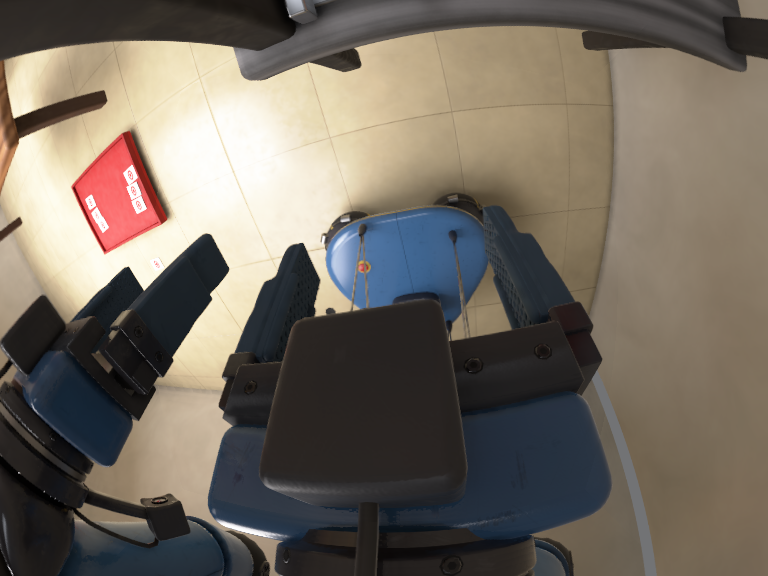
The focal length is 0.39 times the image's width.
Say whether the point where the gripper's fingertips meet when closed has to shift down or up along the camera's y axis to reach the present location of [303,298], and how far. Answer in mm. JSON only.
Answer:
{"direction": "down", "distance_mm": 28}

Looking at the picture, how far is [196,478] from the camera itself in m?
1.506

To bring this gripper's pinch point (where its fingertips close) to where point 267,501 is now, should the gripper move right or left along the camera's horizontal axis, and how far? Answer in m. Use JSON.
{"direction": "left", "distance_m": 0.032}

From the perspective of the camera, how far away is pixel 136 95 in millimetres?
824

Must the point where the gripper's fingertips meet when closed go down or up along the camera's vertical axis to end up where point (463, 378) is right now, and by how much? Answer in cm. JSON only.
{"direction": "down", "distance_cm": 4.4}

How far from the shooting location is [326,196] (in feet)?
3.718

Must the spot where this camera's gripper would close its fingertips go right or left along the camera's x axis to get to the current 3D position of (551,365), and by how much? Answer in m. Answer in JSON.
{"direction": "right", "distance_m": 0.033}

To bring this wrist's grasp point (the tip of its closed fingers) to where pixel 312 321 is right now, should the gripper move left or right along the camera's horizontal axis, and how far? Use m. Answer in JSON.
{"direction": "left", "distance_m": 0.021}

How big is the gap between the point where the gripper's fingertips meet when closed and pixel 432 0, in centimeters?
23.9

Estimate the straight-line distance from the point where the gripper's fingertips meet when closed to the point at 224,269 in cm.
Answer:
10.3

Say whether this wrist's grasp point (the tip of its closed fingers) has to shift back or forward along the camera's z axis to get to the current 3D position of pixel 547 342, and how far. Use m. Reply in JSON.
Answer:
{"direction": "back", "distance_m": 0.091}

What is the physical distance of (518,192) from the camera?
1052mm

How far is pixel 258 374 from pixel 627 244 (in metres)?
1.371

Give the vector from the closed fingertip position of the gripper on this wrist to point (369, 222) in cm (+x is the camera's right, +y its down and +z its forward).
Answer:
(-5.1, -18.0, 74.9)

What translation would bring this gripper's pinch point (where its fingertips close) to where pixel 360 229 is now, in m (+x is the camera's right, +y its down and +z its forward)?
(-0.077, -0.153, 0.723)

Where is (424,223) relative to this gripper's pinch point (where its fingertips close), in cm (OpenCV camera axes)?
(11.7, -17.4, 73.1)

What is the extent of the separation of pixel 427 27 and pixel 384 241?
74.2cm

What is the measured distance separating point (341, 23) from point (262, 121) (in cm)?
95.2

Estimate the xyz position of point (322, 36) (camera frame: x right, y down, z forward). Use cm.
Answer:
(-5.7, -23.4, 20.4)

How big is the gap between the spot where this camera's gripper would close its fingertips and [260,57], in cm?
24.9
